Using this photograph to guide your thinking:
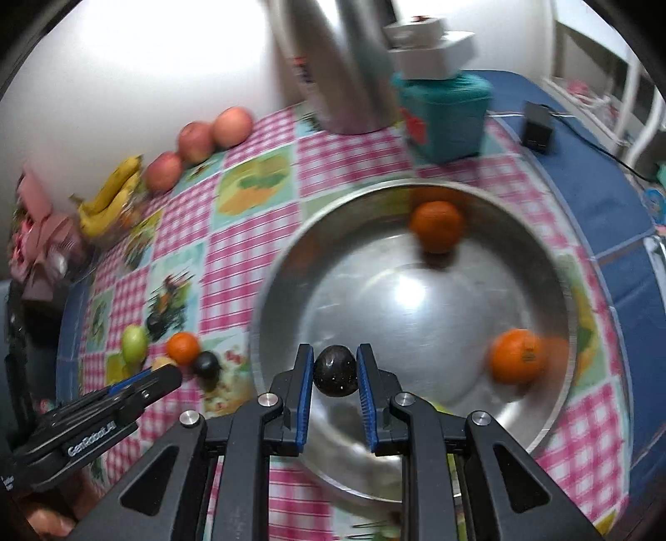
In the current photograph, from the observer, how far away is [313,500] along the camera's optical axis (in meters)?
0.143

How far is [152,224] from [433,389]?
46.6 cm

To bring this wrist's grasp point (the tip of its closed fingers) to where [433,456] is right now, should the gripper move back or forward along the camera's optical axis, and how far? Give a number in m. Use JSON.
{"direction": "back", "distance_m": 0.079}

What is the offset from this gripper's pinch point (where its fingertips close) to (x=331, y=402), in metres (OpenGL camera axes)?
(-0.001, -0.049, -0.044)

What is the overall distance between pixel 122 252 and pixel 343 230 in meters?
0.442

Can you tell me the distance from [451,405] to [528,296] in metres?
0.099

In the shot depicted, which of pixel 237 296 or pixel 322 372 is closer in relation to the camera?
pixel 322 372

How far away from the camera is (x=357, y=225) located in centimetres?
20.6

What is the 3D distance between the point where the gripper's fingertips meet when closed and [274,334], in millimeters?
73

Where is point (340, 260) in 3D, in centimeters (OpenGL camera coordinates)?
(0.7, 2.1, -21.2)

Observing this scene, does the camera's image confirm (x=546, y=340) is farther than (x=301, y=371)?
Yes

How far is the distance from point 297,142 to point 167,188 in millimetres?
267

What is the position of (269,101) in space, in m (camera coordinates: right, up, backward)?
(-0.110, 0.324, -0.354)

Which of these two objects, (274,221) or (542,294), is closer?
(542,294)

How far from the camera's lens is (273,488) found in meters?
0.155

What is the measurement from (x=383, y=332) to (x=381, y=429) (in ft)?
0.394

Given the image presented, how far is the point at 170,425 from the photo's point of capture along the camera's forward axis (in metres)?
0.204

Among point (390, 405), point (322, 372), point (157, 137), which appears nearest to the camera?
point (390, 405)

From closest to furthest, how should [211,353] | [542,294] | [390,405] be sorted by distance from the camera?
[390,405], [542,294], [211,353]

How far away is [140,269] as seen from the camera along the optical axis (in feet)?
1.043

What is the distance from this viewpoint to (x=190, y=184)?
35.9 cm

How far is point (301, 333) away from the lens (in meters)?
0.198

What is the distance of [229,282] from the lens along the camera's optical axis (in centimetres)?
24.5

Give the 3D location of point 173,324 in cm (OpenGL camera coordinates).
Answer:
(-18.3, -4.5, -25.2)

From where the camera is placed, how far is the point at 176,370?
14.4 cm

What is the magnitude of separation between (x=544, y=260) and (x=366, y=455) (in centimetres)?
18.7

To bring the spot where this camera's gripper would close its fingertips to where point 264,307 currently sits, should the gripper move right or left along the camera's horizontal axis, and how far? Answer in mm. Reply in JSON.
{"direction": "left", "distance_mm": 51}
